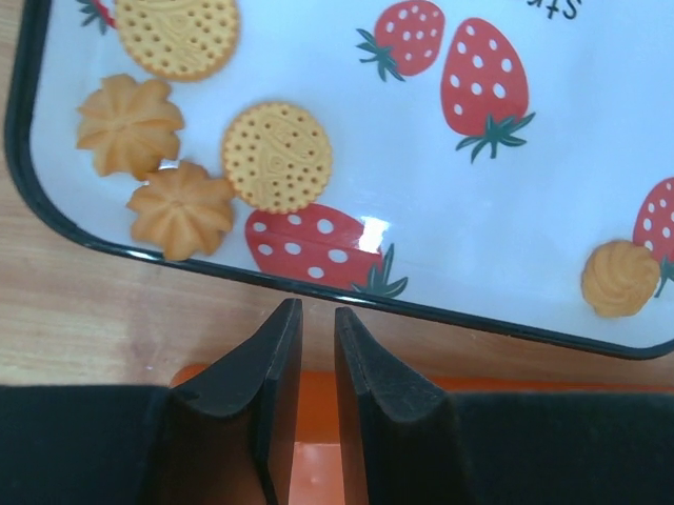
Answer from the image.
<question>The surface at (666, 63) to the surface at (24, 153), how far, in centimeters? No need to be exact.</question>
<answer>About 31 cm.</answer>
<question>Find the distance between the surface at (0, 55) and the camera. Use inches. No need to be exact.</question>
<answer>About 7 in.</answer>
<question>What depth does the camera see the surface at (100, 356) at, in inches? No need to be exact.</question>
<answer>About 8 in.</answer>
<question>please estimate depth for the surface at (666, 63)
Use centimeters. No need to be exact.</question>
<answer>About 24 cm.</answer>
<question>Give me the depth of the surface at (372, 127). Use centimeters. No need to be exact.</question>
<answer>About 21 cm.</answer>
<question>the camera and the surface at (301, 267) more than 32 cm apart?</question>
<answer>No.</answer>
